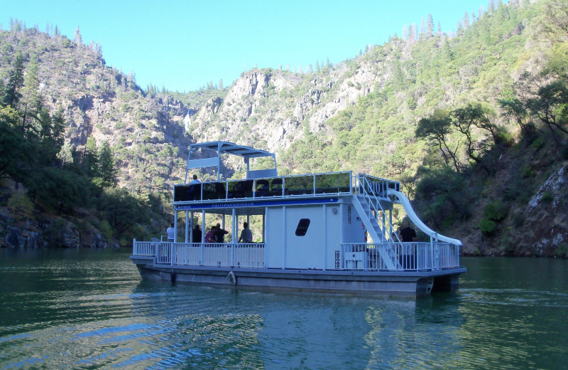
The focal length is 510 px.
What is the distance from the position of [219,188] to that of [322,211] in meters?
4.35

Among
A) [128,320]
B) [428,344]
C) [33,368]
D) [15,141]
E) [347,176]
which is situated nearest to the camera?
[33,368]

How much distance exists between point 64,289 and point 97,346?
360 inches

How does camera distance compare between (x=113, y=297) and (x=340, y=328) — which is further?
(x=113, y=297)

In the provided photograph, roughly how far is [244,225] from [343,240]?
17.2 feet

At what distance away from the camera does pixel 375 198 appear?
16703mm

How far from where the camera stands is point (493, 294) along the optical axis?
54.6 ft

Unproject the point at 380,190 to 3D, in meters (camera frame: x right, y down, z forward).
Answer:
(3.35, 0.18, 17.69)

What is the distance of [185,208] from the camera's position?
19.9 meters

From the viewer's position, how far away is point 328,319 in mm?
12242

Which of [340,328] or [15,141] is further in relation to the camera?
[15,141]

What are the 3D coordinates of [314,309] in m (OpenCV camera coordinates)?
(0.80, 3.30, 13.65)

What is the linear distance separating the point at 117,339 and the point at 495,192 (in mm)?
45311

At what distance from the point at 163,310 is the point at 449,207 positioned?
42327 mm

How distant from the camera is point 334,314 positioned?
1288 centimetres

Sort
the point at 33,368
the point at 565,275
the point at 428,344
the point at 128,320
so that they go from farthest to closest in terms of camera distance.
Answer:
the point at 565,275
the point at 128,320
the point at 428,344
the point at 33,368

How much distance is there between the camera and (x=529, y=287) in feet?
59.9

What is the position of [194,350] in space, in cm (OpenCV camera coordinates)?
(-164, 301, 932)

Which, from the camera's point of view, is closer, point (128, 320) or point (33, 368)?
point (33, 368)

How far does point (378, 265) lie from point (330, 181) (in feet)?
9.93

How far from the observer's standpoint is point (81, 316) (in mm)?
12508

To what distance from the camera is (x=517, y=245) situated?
1622 inches

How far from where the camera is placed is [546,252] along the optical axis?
3812 cm
